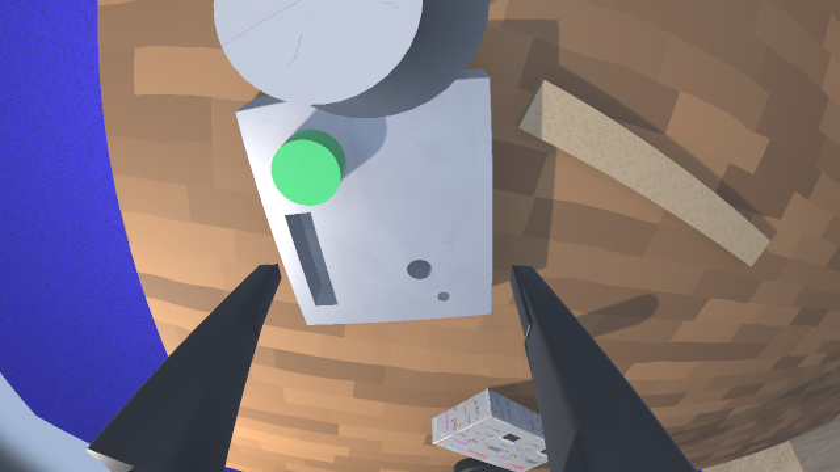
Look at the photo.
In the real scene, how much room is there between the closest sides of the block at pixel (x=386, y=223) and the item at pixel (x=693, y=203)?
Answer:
0.02 m
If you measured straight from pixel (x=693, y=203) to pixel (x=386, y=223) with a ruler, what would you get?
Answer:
0.23 m
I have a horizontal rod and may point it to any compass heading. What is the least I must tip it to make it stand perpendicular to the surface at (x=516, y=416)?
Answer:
0 degrees
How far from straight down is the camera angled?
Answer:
34 degrees
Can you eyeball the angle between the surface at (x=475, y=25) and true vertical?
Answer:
30 degrees
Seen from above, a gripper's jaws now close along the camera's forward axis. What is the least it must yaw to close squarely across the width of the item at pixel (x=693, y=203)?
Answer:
23 degrees
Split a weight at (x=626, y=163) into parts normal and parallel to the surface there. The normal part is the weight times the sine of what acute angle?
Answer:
90 degrees
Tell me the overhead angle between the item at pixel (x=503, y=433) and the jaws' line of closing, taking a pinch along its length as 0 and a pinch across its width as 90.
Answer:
42 degrees
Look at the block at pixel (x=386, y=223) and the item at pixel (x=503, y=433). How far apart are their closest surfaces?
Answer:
0.14 m
